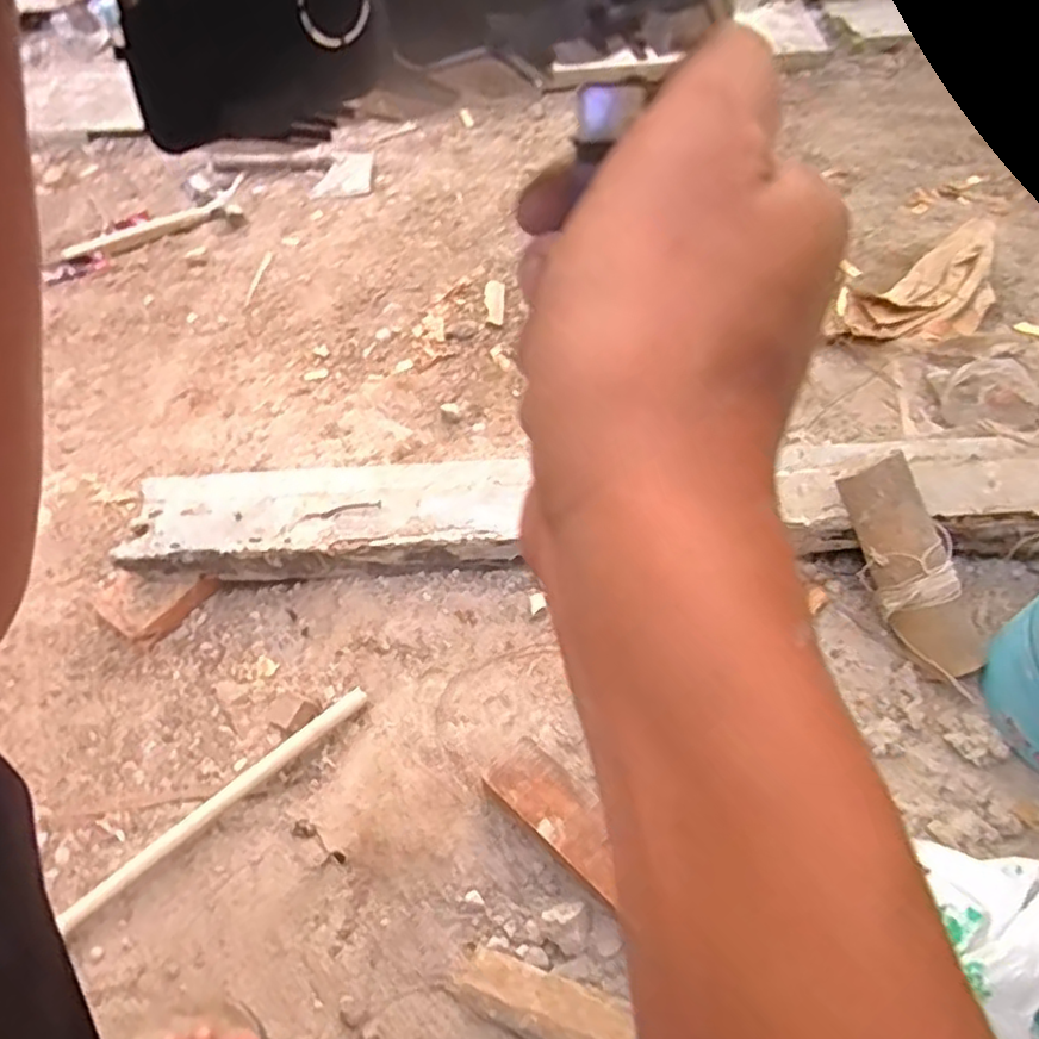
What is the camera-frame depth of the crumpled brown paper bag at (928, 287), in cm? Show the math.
Opposite edges: (841, 322), (996, 234)
Actual size parallel to the image plane: about 22.7 cm
Size in the image = sqrt((996 - 841)^2 + (322 - 234)^2) = 178 px
Focal length: about 770 px
Distance from the camera = focal length * actual size / size in the image = 770 * 22.7 / 178 = 98.2 cm
